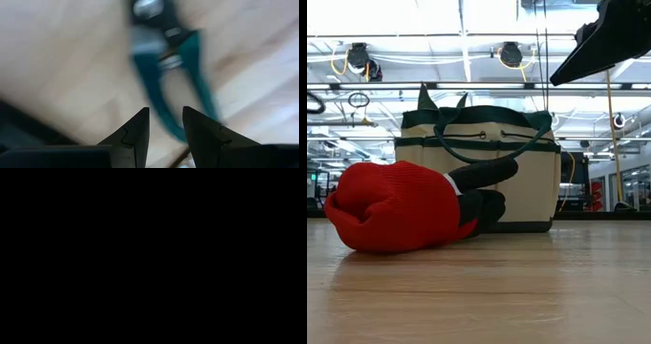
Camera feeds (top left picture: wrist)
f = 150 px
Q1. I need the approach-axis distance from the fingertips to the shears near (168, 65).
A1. 0.009 m

